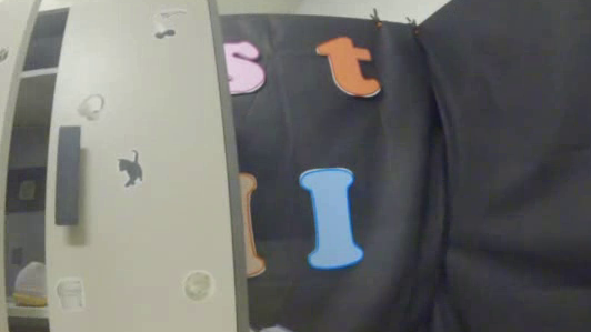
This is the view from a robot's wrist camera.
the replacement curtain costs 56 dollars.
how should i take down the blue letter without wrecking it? peel it off slowly from one edge so it doesn't bend or tear.
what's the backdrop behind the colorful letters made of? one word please fabric
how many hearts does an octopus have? an octopus has three hearts.
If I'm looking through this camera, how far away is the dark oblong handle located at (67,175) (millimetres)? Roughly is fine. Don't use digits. four hundred nineteen millimetres
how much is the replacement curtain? the replacement curtain costs 56 dollars.
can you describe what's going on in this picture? a pale door with a dark handle and a few small stickers takes up the left side, with some shelving visible past its edge. behind it hangs a dark curtain with colorful letter cutouts on it, including pink, orange and blue ones.
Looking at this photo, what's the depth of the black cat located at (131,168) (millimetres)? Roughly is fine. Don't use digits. four hundred seventy-four millimetres
